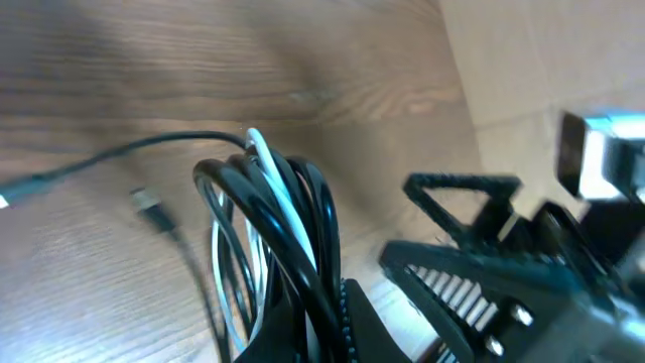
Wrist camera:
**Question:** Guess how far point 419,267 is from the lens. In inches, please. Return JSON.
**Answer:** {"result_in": 6.2}

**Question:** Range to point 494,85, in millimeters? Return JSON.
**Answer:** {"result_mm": 739}

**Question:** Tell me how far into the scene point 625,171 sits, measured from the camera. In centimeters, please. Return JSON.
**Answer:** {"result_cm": 14.5}

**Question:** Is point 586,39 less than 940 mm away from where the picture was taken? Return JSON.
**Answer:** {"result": true}

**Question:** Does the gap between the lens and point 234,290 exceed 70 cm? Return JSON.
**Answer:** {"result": false}

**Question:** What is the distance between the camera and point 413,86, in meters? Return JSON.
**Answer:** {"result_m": 0.634}

